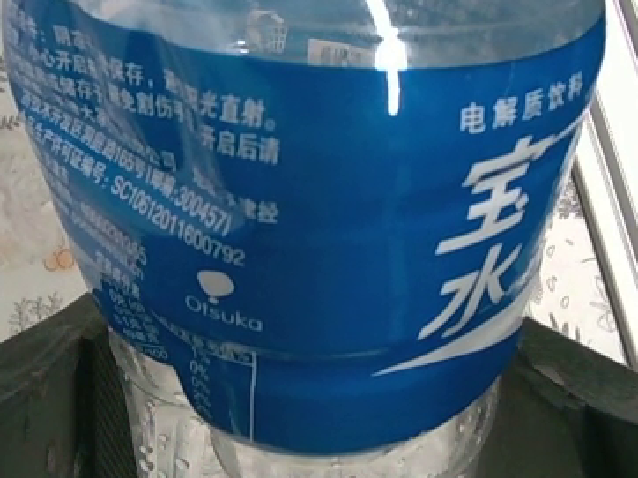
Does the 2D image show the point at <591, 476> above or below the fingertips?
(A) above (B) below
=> (B)
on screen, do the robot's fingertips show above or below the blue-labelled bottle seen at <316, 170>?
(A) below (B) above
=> (A)
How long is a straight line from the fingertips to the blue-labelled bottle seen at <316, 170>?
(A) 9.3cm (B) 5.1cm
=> (A)
